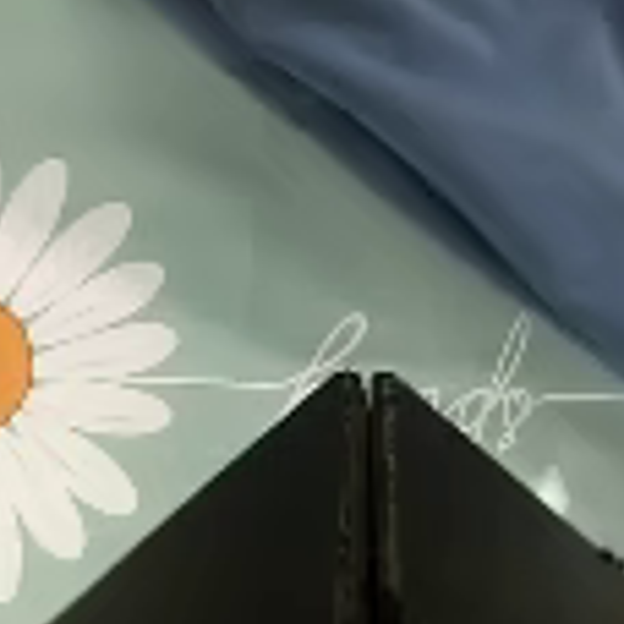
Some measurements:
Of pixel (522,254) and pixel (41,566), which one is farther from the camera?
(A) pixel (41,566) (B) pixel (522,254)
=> (B) pixel (522,254)
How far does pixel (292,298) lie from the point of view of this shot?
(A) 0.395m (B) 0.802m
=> (A) 0.395m
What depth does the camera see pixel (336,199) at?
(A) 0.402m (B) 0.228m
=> (A) 0.402m
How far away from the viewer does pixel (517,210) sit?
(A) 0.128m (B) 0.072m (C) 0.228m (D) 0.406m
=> (D) 0.406m
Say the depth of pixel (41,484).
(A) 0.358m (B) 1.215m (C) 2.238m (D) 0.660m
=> (A) 0.358m
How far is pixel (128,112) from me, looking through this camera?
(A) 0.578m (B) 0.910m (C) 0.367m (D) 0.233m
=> (C) 0.367m
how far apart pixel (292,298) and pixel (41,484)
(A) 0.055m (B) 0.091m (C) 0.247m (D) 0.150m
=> (B) 0.091m
